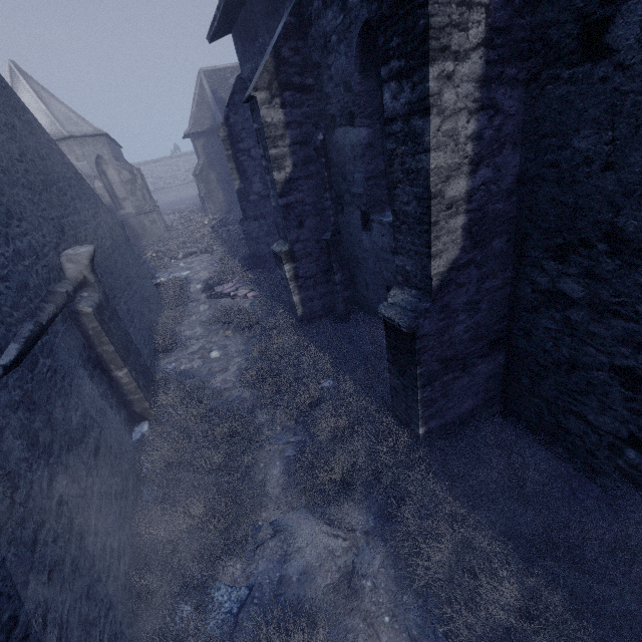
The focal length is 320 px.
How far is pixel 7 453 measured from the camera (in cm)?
255

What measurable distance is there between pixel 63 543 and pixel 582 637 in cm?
423

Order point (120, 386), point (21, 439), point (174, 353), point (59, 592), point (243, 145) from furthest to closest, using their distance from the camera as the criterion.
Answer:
point (243, 145), point (174, 353), point (120, 386), point (21, 439), point (59, 592)

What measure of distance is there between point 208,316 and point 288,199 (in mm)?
5197

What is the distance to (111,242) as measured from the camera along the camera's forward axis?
8.48m

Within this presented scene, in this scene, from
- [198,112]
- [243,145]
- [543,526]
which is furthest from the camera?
[198,112]

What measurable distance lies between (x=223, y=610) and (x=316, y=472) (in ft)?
5.50

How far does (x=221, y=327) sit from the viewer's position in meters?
9.20

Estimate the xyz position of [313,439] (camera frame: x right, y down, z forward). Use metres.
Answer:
(-0.12, 1.85, 5.00)

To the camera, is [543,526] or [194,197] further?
[194,197]

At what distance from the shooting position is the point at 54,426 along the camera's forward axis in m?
3.35

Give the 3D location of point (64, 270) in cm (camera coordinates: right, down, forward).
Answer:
(-427, -84, 535)

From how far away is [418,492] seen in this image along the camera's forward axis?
12.3 feet

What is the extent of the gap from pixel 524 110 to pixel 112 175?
2705cm

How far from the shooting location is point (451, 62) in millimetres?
2514

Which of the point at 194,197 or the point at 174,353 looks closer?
the point at 174,353

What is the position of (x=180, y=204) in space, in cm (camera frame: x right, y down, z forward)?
(-2545, -2110, 5797)

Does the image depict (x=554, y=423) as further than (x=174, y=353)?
No

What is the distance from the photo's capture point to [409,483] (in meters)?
3.88

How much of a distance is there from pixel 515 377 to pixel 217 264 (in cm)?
1356

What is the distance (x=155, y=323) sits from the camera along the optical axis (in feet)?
31.7

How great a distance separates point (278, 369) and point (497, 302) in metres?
4.07

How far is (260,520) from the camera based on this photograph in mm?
4086
